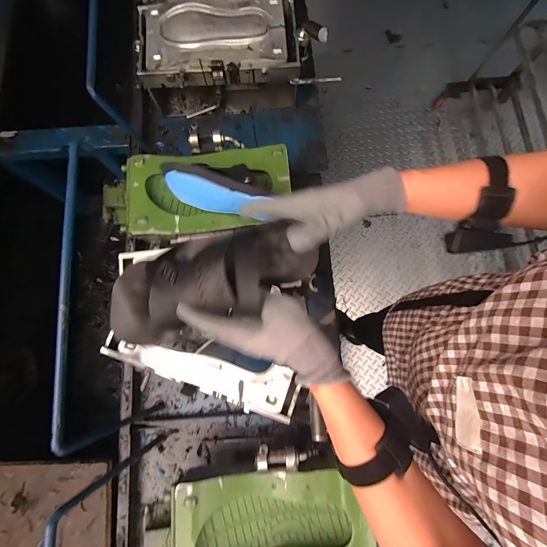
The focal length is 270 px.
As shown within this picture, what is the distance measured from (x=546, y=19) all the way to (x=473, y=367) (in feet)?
5.743

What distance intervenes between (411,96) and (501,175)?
178.8cm

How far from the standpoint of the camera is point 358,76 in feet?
5.118

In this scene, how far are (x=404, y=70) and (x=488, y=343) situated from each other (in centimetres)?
198.4

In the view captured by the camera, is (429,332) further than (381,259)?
No

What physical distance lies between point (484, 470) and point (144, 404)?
647 mm

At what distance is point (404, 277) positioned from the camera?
52.21 inches

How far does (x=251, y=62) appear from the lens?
626 millimetres

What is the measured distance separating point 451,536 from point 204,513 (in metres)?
0.387

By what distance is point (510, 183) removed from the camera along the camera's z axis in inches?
12.30

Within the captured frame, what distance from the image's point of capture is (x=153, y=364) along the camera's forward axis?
1.580 feet

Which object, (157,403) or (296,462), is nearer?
(296,462)

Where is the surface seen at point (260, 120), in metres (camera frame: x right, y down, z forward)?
(-0.037, -0.439, 0.777)

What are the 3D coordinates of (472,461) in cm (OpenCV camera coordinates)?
(16.8, 15.9, 22.9)

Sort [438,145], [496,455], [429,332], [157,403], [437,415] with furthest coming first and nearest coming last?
[438,145] > [157,403] > [429,332] > [437,415] > [496,455]

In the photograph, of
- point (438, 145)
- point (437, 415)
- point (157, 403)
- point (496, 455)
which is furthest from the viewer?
point (438, 145)

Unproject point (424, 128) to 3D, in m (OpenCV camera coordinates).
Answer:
(0.859, -0.823, 1.542)

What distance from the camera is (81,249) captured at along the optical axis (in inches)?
51.49

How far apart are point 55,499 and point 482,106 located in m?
2.321

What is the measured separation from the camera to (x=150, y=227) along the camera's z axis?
53.5 centimetres

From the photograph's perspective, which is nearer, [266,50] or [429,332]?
[429,332]

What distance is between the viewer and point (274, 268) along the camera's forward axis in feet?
1.154

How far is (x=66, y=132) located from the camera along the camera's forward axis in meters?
0.884
